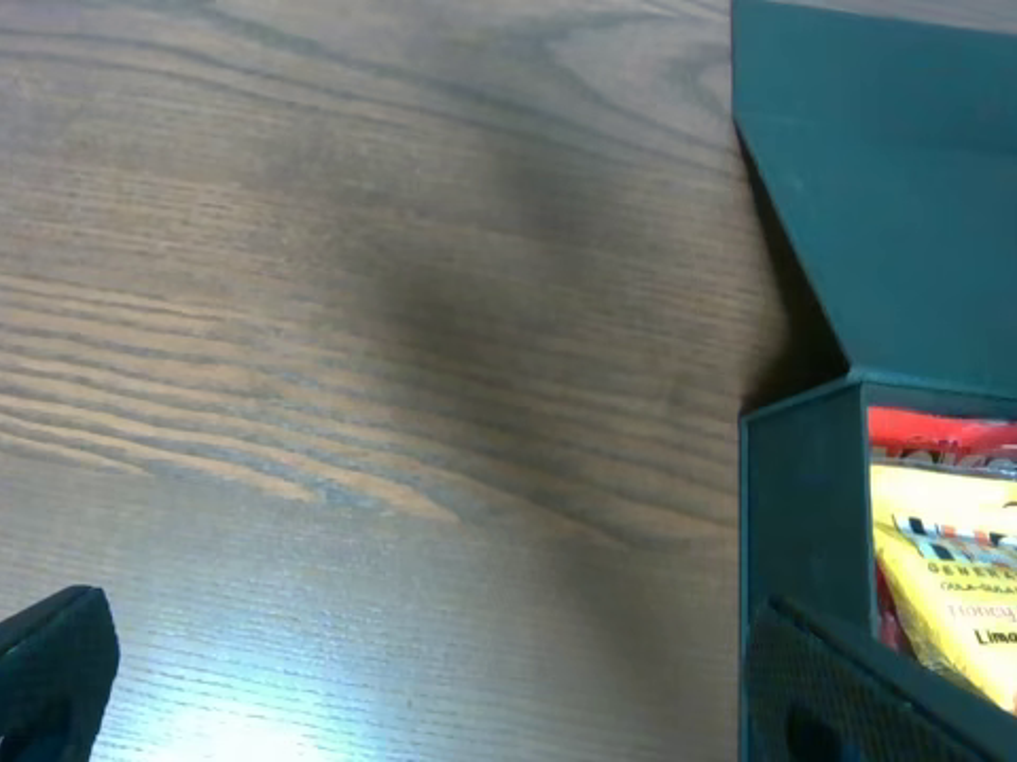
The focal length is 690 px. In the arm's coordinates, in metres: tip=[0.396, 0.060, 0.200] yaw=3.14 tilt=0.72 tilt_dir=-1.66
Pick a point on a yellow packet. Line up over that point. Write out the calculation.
Yellow packet: pixel (986, 540)
Spot straight below the gripper: (382, 584)
Gap right in the image: about 0.221 m
Gap up in the image: about 0.018 m
Image right, in the arm's axes = (cos(yaw), sin(yaw)) = (cos(3.14), sin(3.14)) = (-1.000, 0.002)
Image up, in the arm's axes = (-sin(yaw), cos(yaw)) = (-0.002, -1.000)
Move = gap right * image right + gap up * image up = 0.221 * (-1.000, 0.002) + 0.018 * (-0.002, -1.000) = (-0.221, -0.018) m
New position = tip + move = (0.396, 0.060) + (-0.221, -0.018) = (0.175, 0.042) m
Length of the move = sqrt((-0.221)^2 + (-0.018)^2) = 0.222 m
Lined up already (within 0.02 m)? 0.222 >= 0.02, so no
